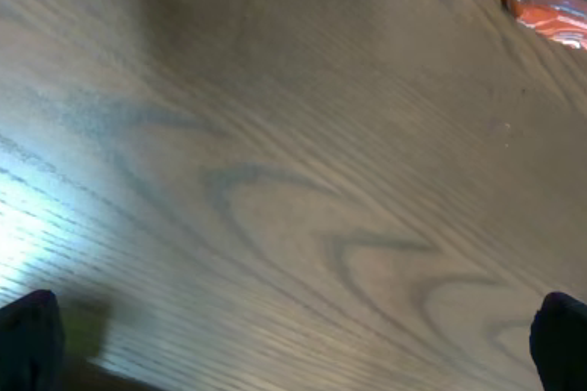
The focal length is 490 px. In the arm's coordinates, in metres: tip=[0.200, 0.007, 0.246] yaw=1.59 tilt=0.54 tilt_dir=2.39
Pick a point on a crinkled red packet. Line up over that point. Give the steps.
Crinkled red packet: at (581, 25)
Where the gripper would land: (146, 166)
Gap right in the image ≈ 0.370 m
Gap up in the image ≈ 0.115 m
Image right, in the arm's axes = (cos(yaw), sin(yaw)) = (cos(1.59), sin(1.59)) = (-0.019, 1.000)
Image up, in the arm's axes = (-sin(yaw), cos(yaw)) = (-1.000, -0.019)
Move = gap right × image right + gap up × image up = 0.370 × (-0.019, 1.000) + 0.115 × (-1.000, -0.019) = (-0.122, 0.368) m
New position = tip + move = (0.200, 0.007) + (-0.122, 0.368) = (0.078, 0.375) m
Distance to move = √((-0.122)² + 0.368²) = 0.388 m
Already lined up (within 0.02 m)? 0.388 ≥ 0.02, so no
